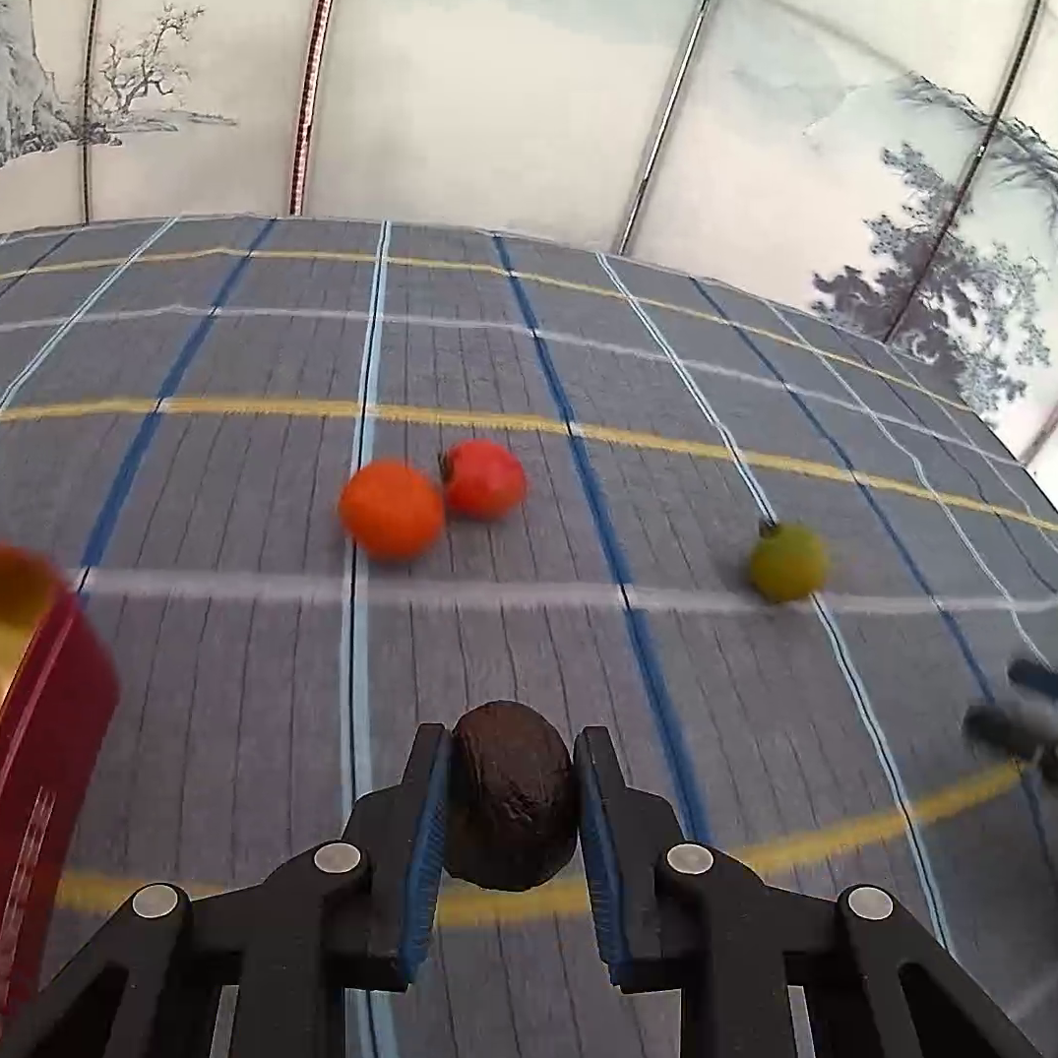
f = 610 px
### Would denying that the painted folding screen is to the left of the green fruit at column 788, row 561 be a mistake?
yes

### If I nudge the green fruit at column 788, row 561 away from the painted folding screen, which way does it travel in the photo, left or right?
right

### Would the red fruit at column 485, row 480 need a longer hook than the painted folding screen to pull it in to the camera?
no

### If a depth cutoff kept only the closer of the green fruit at column 788, row 561 and the painted folding screen, would the green fruit at column 788, row 561 be kept?
yes

